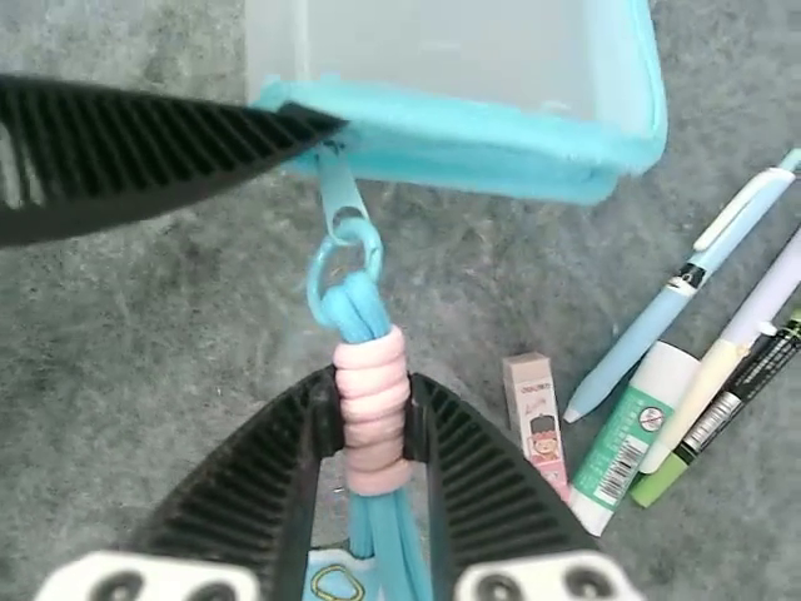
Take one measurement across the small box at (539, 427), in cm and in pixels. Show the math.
Actual size ~ 1.6 cm
Edges: (519, 431), (558, 425)
Size in the image = sqrt((558 - 519)**2 + (431 - 425)**2) = 39 px
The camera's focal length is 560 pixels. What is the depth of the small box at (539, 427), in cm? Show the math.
Distance from the camera = focal length * actual size / size in the image = 560 * 1.6 / 39 = 23.0 cm
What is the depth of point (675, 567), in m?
0.25
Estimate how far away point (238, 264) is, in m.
0.22
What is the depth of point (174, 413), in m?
0.22
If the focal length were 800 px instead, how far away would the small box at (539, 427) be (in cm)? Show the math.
Distance from the camera = focal length * actual size / size in the image = 800 * 1.6 / 39 = 32.8 cm
